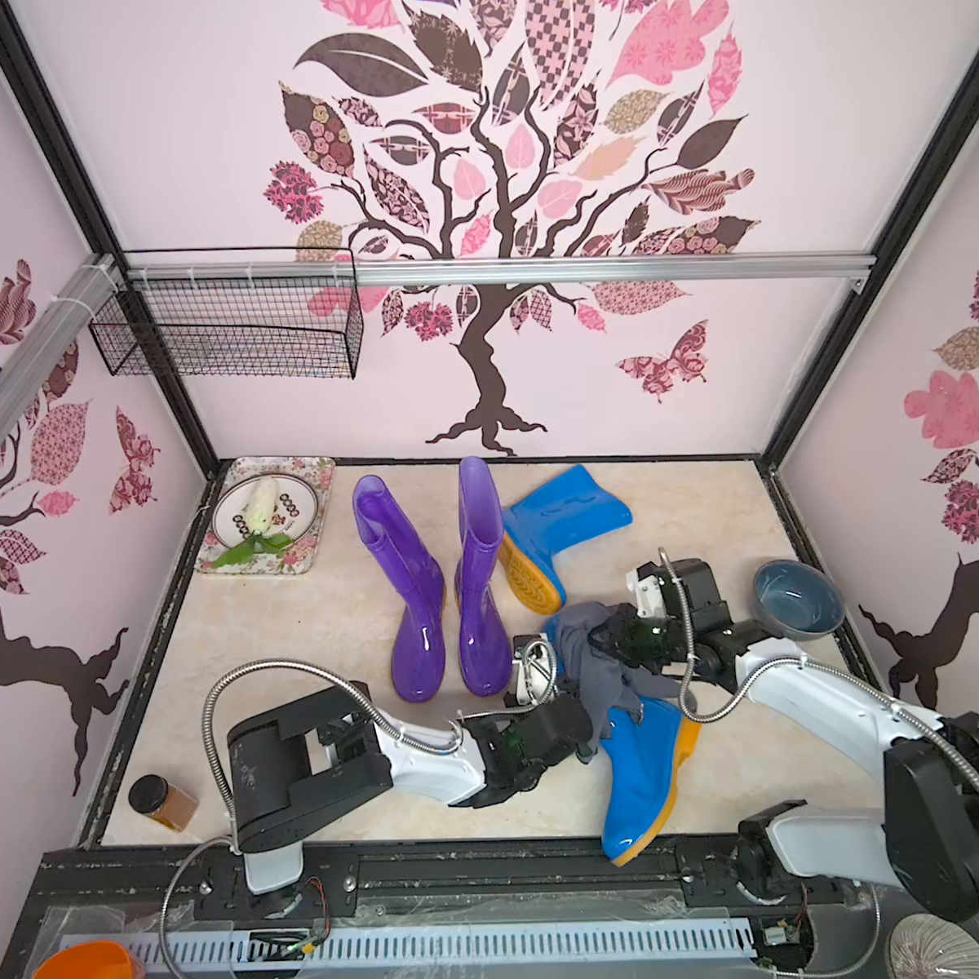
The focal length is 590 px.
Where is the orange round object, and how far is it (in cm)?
(74, 960), 64.2 cm
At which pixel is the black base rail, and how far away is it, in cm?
(148, 890), 75.5 cm
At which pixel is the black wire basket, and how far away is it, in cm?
(215, 330), 123.4 cm
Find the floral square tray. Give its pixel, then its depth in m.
(271, 515), 1.100 m
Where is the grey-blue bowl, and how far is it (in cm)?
(795, 603), 100.4 cm
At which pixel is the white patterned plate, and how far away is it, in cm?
(298, 503), 114.9 cm
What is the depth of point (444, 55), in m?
0.739
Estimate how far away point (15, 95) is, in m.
0.729
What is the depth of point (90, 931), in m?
0.719
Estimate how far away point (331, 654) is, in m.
0.964
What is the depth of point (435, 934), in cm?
71.8
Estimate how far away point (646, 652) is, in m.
0.764
